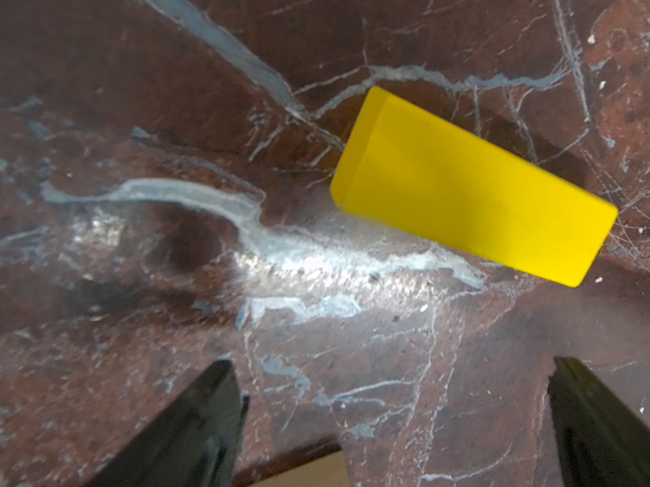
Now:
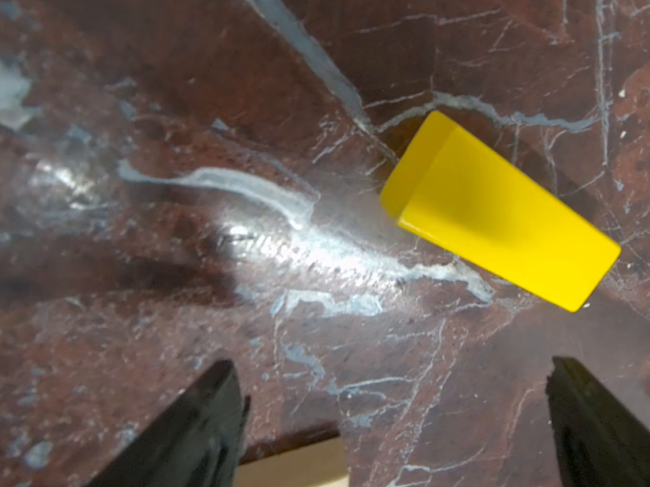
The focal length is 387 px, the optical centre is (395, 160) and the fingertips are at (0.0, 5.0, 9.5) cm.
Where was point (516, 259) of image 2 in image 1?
[501, 238]
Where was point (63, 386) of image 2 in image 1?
[30, 424]
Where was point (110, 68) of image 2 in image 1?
[11, 88]
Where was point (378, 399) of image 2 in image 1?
[376, 406]
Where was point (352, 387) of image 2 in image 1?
[345, 395]
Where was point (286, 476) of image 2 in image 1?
out of view
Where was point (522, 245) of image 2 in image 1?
[504, 222]
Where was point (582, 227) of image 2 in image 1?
[571, 195]
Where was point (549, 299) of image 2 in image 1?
[550, 278]
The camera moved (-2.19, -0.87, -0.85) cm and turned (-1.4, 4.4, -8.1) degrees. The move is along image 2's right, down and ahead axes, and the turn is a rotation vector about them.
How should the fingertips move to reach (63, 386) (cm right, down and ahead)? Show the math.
Match in image 1: (30, 424)
Lens distortion: small
With the camera's turn undone = (30, 424) rotated by (1.4, -4.4, 8.1) degrees = (-61, 372)
Parallax in x = -61 - 63 = -124 px
Pixels from centre = -61 - 395 = -456 px
Depth = (focal length * move right - pixels from centre * move ahead) / parallax = (387 * (-2.19) - (-456) * (-0.85)) / (-124) = (-847.53 - 387.6) / (-124) = -1235.13 / (-124) = 10.0 cm
Right of the camera: about -8.6 cm
Down from the camera: about 5.5 cm
From the fingertips = (right, down, depth) - fingertips = (-8.6, 5.5, 10.0) - (0.0, 5.0, 9.5) = (-8.6, 0.5, 0.5) cm
Between the fingers? no
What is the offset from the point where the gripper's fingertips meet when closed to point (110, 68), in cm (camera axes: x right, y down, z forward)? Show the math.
Match in image 1: (11, 88)
Lens distortion: small
With the camera's turn undone = (11, 88) rotated by (1.4, -4.4, 8.1) degrees = (-39, 11)
Parallax in x = -39 - 110 = -149 px
Pixels from centre = -39 - 395 = -434 px
Depth = (focal length * move right - pixels from centre * move ahead) / parallax = (387 * (-2.19) - (-434) * (-0.85)) / (-149) = (-847.53 - 368.9) / (-149) = -1216.43 / (-149) = 8.2 cm
Right of the camera: about -6.0 cm
Down from the camera: about -1.8 cm
From the fingertips = (right, down, depth) - fingertips = (-6.0, -1.8, 8.2) - (0.0, 5.0, 9.5) = (-6.0, -6.8, -1.3) cm
Between the fingers? no
